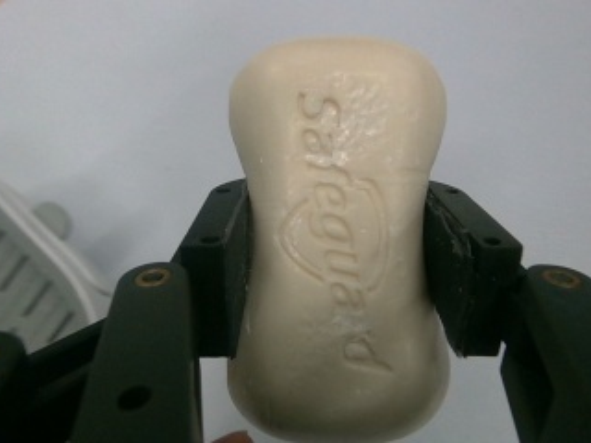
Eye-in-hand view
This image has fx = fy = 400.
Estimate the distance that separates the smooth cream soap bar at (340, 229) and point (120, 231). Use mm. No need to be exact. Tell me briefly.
I'd say 170 millimetres.

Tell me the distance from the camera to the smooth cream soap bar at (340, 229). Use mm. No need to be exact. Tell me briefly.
75 millimetres or so.

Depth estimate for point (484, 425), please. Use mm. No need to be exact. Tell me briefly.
Somewhere near 185 millimetres.

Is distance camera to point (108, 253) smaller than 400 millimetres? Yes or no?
yes

